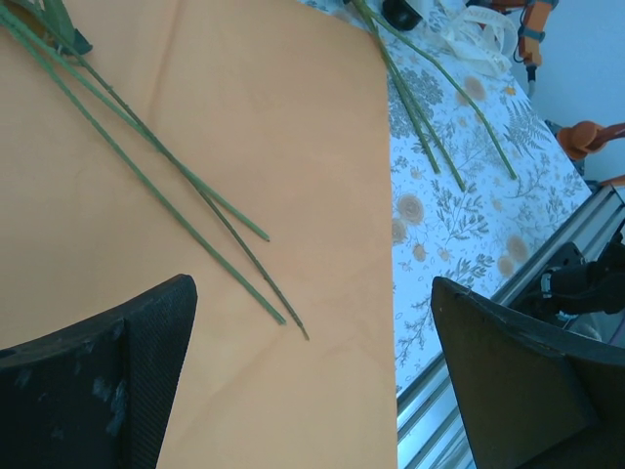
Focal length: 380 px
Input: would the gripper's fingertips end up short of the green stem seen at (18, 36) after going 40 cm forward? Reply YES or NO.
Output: NO
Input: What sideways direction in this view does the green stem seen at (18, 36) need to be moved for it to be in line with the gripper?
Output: Right
